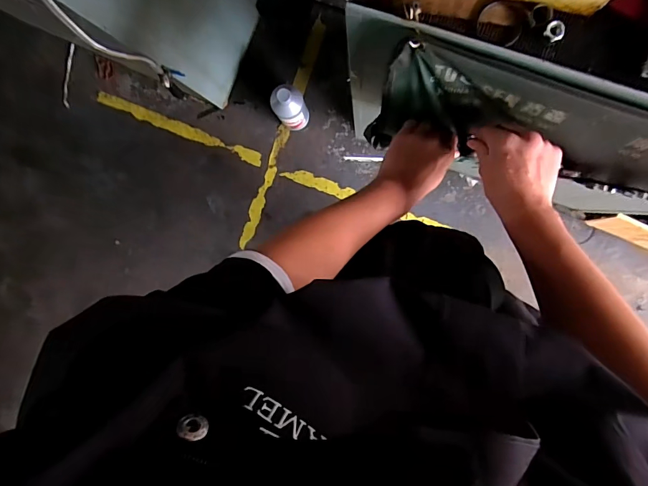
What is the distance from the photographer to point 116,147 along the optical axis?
1378mm

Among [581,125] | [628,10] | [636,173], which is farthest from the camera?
[636,173]

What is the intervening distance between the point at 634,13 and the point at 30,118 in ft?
5.883

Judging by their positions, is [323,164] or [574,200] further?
[323,164]

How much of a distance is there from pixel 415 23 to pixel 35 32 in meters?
1.561

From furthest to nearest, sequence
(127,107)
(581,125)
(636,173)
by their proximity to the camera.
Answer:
(127,107), (636,173), (581,125)

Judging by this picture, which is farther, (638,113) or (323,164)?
(323,164)

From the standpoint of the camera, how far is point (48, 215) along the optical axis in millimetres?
1599

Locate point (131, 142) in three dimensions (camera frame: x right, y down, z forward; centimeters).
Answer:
(-67.4, -35.2, 138.9)

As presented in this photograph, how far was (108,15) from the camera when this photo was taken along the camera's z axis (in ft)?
2.269

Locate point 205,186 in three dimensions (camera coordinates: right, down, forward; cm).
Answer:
(-42.6, -20.3, 143.3)

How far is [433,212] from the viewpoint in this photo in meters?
1.412

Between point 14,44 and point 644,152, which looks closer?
point 644,152

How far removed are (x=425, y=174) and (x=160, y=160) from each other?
46.34 inches

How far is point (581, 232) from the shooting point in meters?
1.319

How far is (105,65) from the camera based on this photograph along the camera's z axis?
55.90 inches

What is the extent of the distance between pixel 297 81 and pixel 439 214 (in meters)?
0.674

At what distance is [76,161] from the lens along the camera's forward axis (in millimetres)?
1561

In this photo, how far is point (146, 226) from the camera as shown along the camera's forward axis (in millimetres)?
1445

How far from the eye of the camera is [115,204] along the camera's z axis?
1.416 meters

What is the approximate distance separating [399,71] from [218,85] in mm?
845

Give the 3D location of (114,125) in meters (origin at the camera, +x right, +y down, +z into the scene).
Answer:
(-0.721, -0.404, 1.367)

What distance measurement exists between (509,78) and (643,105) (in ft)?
0.416
